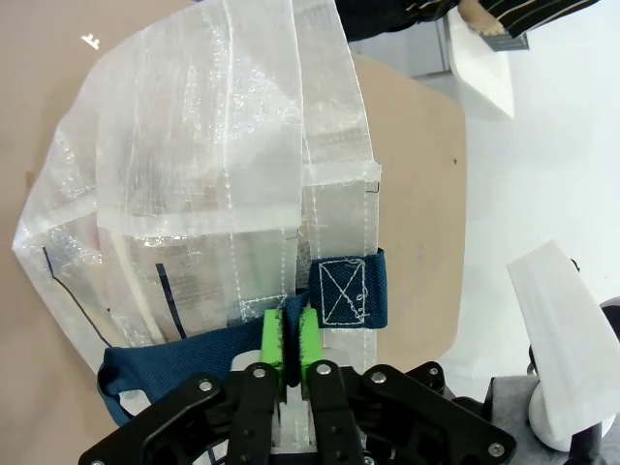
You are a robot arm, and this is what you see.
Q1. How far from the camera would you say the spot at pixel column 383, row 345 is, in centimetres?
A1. About 59.0 centimetres.

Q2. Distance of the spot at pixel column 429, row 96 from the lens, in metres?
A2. About 0.623 metres.

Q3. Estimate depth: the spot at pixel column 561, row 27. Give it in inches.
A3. About 35.9 inches.

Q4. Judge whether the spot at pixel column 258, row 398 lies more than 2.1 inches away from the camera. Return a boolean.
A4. True

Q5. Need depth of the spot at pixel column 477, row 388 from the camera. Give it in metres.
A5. About 1.298 metres.

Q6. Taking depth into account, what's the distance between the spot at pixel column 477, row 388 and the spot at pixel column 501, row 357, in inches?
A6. About 7.2 inches.

